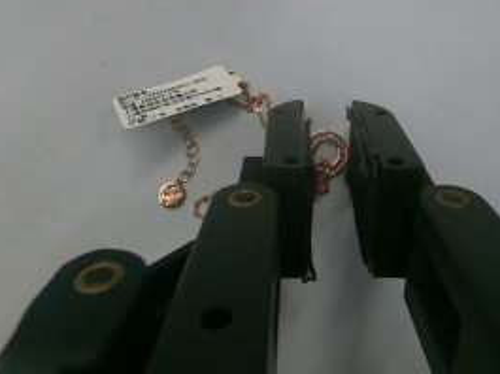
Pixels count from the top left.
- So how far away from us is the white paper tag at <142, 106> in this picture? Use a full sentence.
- The distance from the camera to the white paper tag at <142, 106> is 10.7 cm.
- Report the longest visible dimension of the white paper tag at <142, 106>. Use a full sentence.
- The overall length of the white paper tag at <142, 106> works out to 3.2 cm.
